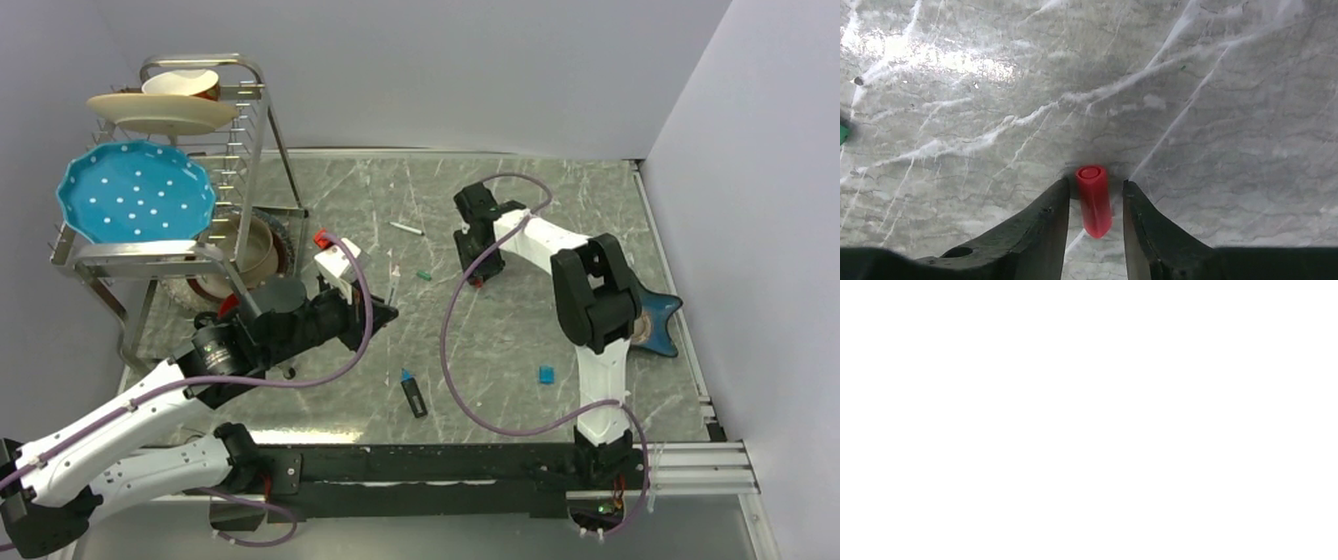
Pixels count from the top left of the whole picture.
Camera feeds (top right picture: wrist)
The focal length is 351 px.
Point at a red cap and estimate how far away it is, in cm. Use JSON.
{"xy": [1092, 201], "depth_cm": 14.6}
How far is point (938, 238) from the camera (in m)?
0.166
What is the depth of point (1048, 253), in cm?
10.1
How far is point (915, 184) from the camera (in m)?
0.149
